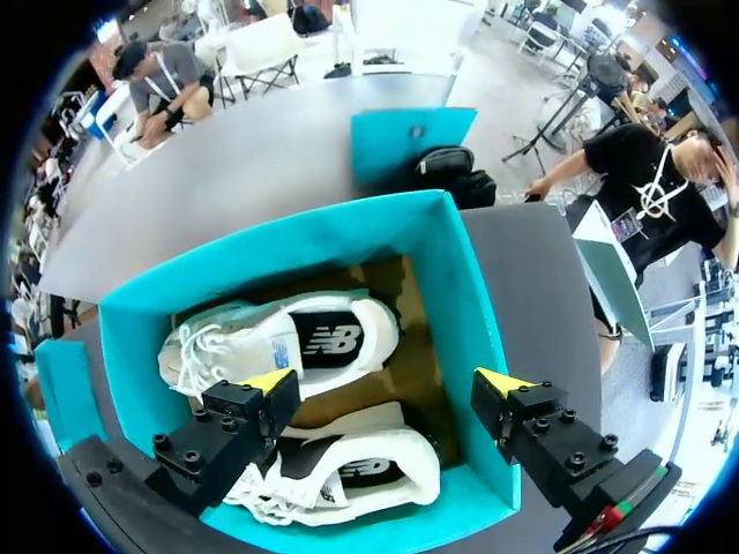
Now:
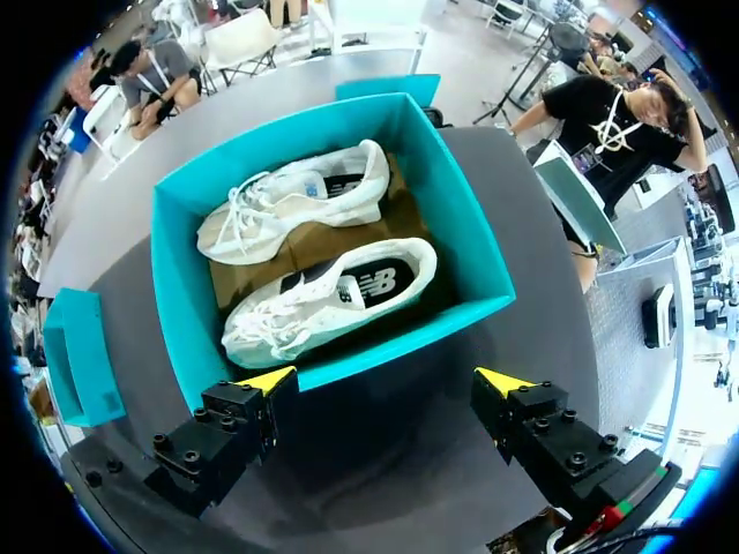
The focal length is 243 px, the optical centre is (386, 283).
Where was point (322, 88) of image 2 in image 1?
[339, 117]
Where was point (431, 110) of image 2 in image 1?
[461, 150]
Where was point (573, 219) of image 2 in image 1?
[604, 298]
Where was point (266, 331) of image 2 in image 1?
[245, 502]
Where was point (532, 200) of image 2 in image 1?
[575, 313]
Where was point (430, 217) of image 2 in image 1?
[448, 372]
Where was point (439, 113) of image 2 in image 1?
[470, 154]
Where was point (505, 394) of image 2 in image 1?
on the gripper
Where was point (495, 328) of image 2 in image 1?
hidden
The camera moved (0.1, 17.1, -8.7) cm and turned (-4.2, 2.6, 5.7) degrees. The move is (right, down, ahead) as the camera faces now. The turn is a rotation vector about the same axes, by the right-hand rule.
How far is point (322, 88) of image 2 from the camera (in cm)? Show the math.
Match in image 1: (339, 117)
Lens distortion: too large to triangulate
Estimated depth ≈ 59.3 cm
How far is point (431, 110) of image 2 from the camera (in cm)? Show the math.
Match in image 1: (461, 150)
Lens distortion: too large to triangulate
Estimated depth ≈ 85.5 cm
